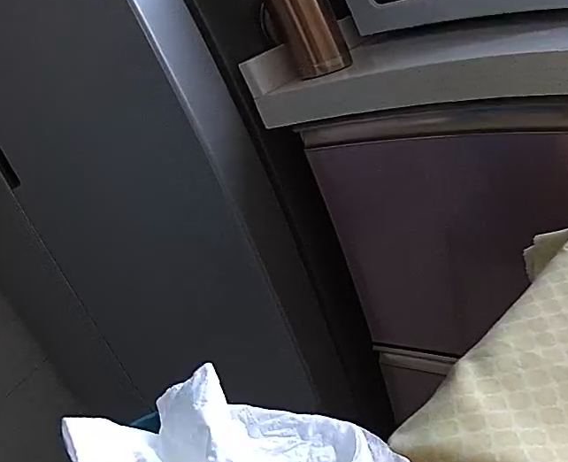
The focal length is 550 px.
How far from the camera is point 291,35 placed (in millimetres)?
606

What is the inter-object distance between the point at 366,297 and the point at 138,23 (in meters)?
0.438

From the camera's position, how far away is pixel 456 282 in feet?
1.995

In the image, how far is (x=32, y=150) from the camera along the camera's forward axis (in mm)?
800

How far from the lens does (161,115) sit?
597mm

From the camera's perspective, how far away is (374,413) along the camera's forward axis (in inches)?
31.87

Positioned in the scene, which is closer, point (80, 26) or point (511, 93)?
point (511, 93)

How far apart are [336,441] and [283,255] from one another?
54.2 centimetres

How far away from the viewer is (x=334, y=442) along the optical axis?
0.133 meters

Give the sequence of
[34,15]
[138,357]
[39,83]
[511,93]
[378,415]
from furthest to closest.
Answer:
[138,357] > [378,415] > [39,83] > [34,15] > [511,93]

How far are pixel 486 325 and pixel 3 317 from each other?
1.191 metres

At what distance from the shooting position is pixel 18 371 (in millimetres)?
1298

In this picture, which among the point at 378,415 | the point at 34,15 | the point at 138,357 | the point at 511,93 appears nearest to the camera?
the point at 511,93

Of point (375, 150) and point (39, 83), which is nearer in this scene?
point (375, 150)

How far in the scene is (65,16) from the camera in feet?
1.917

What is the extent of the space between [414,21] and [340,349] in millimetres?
465

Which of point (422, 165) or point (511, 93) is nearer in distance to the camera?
point (511, 93)

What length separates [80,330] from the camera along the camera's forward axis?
1096 mm

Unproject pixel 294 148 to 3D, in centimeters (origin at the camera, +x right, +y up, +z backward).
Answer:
(1.4, 10.6, -68.5)

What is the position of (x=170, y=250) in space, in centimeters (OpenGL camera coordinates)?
(-15.5, -2.6, -73.5)

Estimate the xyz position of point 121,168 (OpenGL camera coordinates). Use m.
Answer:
(-0.208, 0.088, -0.692)

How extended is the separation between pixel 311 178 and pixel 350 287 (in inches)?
6.57

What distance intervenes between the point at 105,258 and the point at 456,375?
0.721 m
